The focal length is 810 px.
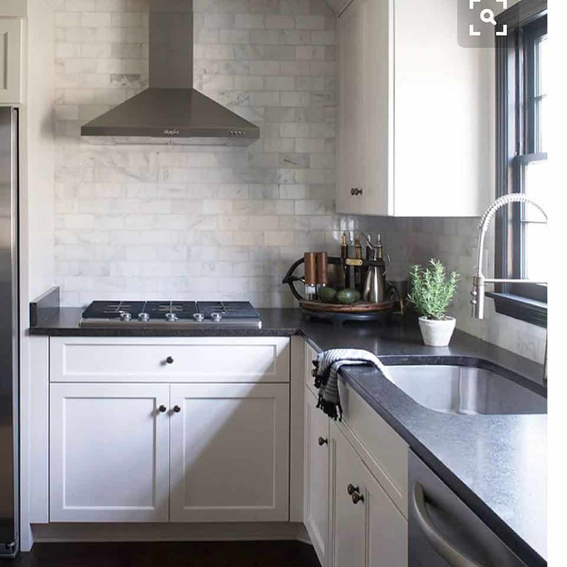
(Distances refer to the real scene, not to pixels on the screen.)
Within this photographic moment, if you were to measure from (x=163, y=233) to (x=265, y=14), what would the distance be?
1.20 metres

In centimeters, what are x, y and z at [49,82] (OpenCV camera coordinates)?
(-112, -96, 385)

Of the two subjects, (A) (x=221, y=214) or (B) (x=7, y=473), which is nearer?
(B) (x=7, y=473)

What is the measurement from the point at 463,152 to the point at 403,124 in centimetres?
25

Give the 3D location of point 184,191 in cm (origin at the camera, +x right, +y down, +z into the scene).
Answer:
(-50, -46, 404)

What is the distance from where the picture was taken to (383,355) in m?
2.75

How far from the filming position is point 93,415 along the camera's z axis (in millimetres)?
3414

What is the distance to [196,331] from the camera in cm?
338

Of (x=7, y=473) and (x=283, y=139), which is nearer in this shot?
(x=7, y=473)

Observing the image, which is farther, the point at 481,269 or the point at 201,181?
the point at 201,181

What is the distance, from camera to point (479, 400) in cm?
271

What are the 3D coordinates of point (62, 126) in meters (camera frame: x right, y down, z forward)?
(-1.08, -0.77, 3.96)

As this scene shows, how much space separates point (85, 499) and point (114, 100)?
190 centimetres

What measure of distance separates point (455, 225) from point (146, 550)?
193 cm

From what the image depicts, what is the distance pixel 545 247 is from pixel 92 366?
1881 millimetres

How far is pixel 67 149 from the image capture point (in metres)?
3.97

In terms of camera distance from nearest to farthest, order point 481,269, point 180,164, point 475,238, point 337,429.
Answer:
1. point 481,269
2. point 337,429
3. point 475,238
4. point 180,164

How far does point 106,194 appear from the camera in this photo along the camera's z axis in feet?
13.1

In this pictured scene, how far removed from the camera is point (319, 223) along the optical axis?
4.11 metres

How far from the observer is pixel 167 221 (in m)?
4.04

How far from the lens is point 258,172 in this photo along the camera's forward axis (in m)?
4.07

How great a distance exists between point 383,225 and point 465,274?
0.90 m

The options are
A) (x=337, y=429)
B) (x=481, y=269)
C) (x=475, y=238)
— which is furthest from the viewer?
(x=475, y=238)
